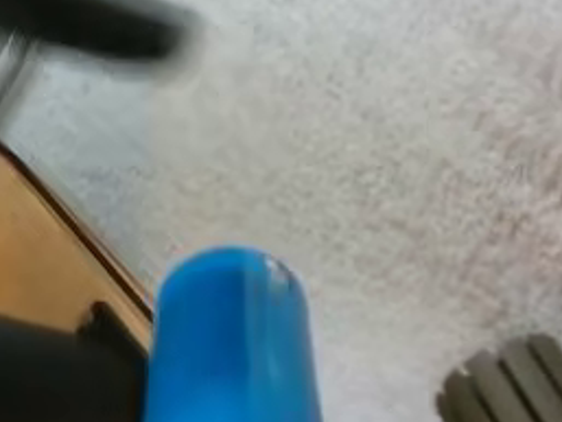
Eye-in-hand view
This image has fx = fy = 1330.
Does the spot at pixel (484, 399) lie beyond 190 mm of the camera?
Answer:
Yes.
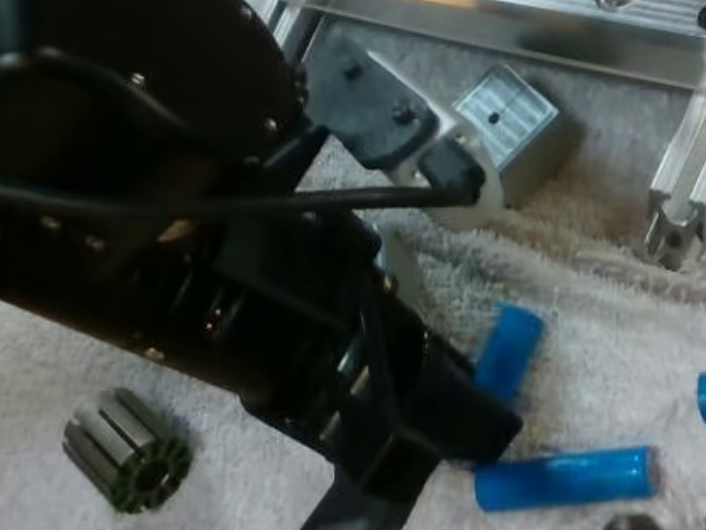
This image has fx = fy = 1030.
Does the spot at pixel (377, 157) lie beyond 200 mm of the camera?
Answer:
Yes.
